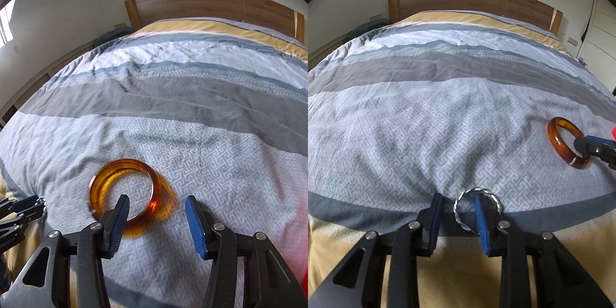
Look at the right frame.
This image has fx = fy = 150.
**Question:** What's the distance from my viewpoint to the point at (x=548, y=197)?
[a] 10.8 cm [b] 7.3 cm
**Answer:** a

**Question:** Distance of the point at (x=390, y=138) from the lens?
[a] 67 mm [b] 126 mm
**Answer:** b

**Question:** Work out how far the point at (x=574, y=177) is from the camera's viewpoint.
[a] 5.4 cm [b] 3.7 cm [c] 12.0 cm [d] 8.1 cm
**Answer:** c

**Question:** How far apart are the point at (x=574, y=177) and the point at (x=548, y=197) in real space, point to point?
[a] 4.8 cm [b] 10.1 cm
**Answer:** a

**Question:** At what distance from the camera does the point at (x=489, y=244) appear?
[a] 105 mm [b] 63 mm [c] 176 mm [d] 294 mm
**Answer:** b

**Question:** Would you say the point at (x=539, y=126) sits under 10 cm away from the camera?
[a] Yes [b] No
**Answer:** b

